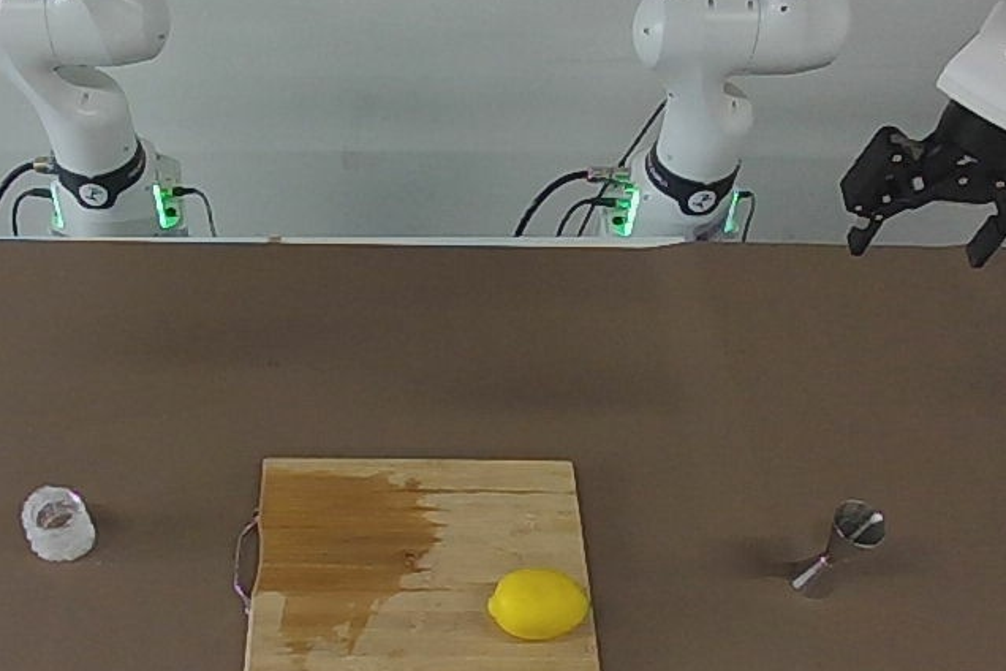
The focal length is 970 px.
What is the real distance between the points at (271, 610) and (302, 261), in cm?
48.6
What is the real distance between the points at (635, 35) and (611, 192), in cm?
32.2
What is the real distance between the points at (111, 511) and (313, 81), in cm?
106.3
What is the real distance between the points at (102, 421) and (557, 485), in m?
0.501
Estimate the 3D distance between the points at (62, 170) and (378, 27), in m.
0.689
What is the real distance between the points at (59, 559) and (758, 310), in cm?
84.7
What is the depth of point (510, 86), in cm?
180.5
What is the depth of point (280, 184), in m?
1.975
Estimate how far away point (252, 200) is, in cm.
201.7
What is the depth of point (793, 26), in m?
1.109
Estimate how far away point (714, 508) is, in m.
1.018
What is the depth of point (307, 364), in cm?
112.9
